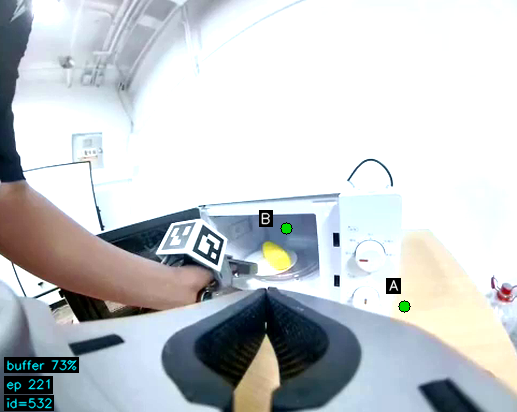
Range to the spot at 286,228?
roughly 57.1 centimetres
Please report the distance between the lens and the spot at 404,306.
roughly 21.7 centimetres
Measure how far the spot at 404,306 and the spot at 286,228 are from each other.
roughly 41.7 centimetres
